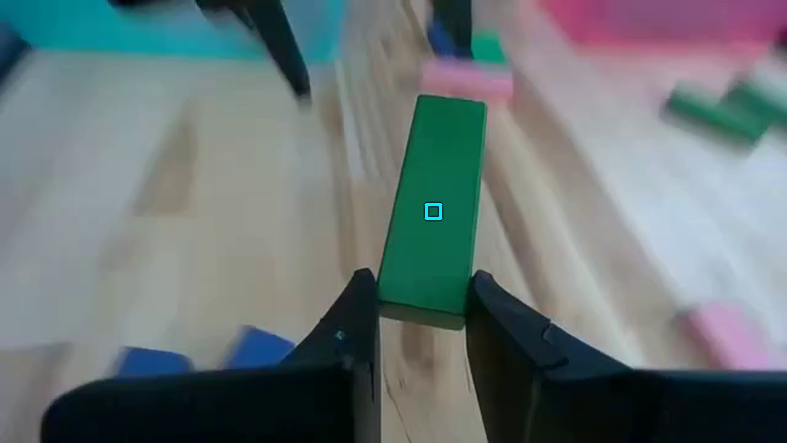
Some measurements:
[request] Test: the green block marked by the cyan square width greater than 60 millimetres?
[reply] No
